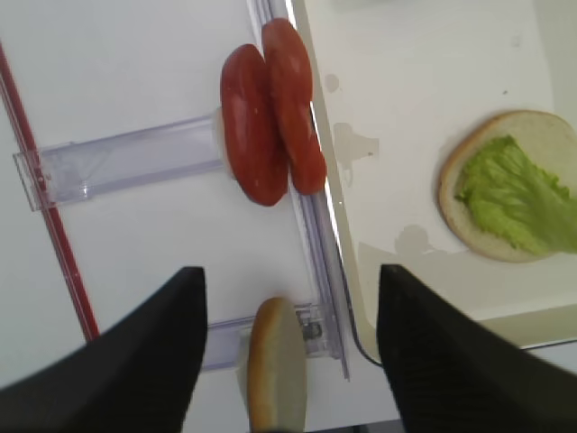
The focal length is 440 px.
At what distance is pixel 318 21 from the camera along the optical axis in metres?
0.260

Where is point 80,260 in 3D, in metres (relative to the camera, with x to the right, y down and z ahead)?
(-0.142, 0.044, 0.303)

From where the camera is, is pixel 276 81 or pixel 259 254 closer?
pixel 276 81

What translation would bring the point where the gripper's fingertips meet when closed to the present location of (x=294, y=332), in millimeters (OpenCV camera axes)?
(2, 56, 151)

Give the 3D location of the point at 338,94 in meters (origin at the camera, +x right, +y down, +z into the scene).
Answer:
(0.030, -0.062, 0.269)

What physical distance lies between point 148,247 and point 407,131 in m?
0.186

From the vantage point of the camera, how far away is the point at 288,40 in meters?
0.205

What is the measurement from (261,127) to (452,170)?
0.396 ft

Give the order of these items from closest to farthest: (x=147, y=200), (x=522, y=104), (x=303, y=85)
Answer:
(x=303, y=85) → (x=522, y=104) → (x=147, y=200)

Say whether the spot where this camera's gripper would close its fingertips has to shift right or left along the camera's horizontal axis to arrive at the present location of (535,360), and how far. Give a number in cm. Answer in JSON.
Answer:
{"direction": "right", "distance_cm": 3.9}

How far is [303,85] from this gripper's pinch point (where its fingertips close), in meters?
0.116

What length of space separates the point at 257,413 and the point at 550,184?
0.195 meters

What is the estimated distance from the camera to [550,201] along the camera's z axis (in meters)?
0.240

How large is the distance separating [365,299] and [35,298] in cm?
22.9

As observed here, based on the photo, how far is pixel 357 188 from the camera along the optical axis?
0.282 meters

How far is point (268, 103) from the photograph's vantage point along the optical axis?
22.7 centimetres

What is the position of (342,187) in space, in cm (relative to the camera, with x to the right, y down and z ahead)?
(3.3, -0.5, 28.2)

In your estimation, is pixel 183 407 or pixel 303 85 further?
pixel 303 85

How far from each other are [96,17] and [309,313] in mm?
230

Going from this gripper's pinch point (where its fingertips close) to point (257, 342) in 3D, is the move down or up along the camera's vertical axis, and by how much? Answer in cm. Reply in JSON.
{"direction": "down", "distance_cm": 4.9}

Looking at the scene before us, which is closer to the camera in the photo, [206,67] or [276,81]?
[276,81]

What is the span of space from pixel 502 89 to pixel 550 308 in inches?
5.83

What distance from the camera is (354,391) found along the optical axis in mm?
317

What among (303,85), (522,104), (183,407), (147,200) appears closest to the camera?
(183,407)

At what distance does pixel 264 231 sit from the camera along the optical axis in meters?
0.292

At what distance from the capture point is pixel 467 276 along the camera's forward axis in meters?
0.292

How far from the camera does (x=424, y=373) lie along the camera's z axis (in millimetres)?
86
